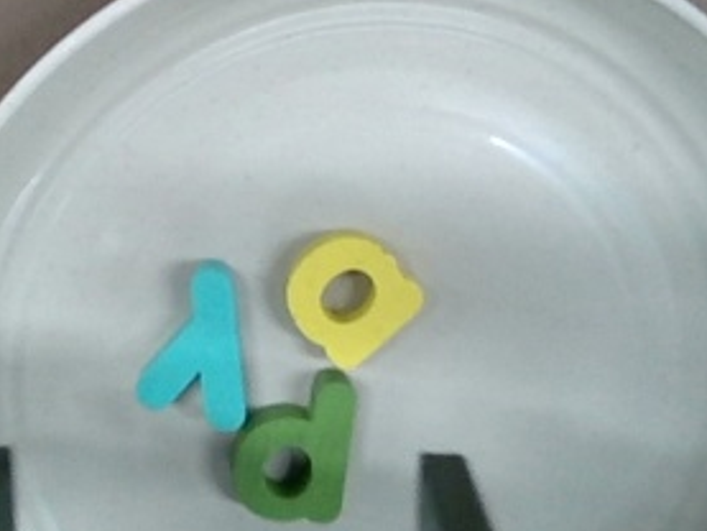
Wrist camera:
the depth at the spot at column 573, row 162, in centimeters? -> 21
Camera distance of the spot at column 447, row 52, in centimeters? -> 20
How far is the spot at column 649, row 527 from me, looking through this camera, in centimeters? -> 24
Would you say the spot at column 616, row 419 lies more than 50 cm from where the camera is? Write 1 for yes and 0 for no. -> 0
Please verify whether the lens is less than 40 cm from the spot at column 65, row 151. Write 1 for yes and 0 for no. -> 1
